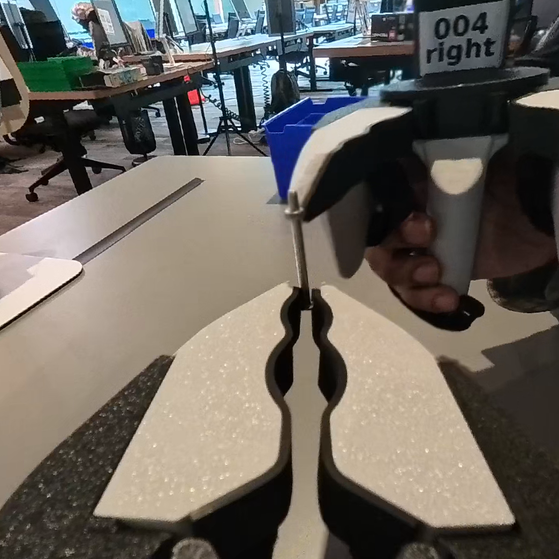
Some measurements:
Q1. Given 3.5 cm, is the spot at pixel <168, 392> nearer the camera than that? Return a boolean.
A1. False

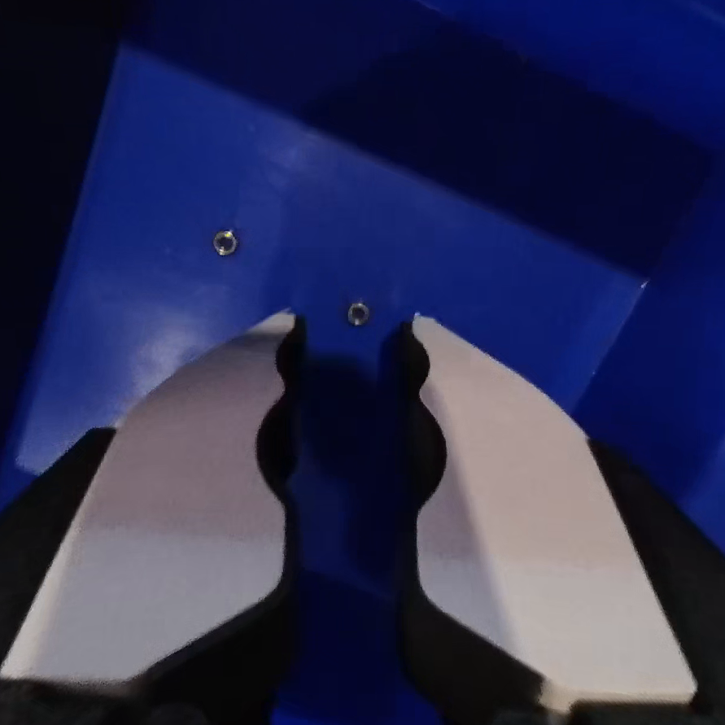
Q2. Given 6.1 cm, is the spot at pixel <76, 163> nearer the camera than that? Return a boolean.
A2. False

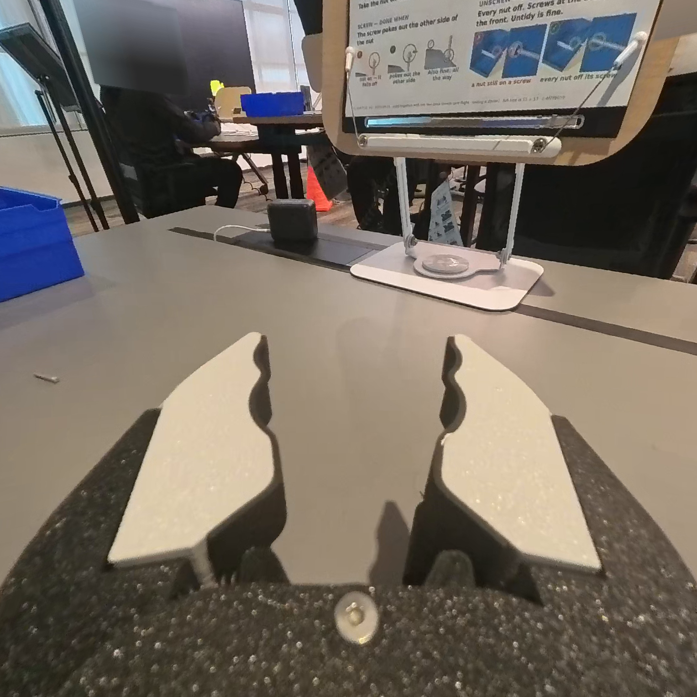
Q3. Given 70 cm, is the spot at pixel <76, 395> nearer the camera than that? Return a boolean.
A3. True

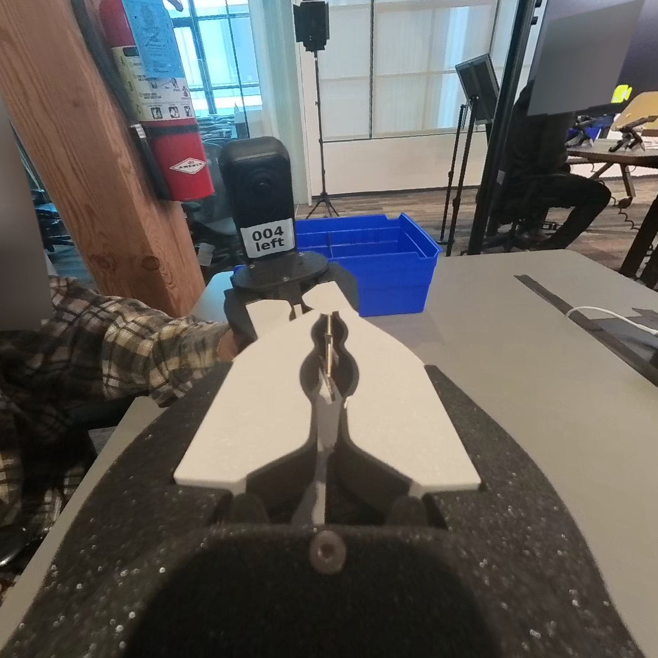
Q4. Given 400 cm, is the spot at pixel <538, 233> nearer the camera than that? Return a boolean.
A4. True

